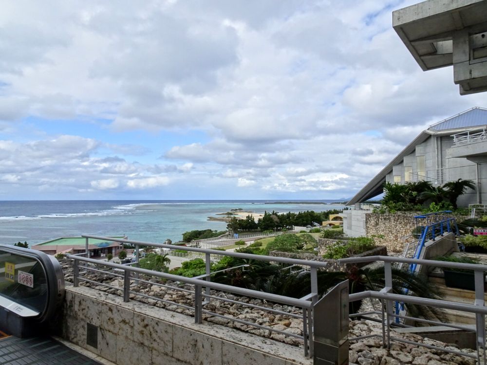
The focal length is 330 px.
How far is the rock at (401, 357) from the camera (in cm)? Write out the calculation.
Edge pixels: (389, 352), (412, 360)
Real size ≈ 21.7 cm
Size in the image = √((412 − 389)² + (360 − 352)²) = 24 px
Depth = focal length × real size ÷ size in the image = 330 × 21.7 ÷ 24 = 298.4 cm
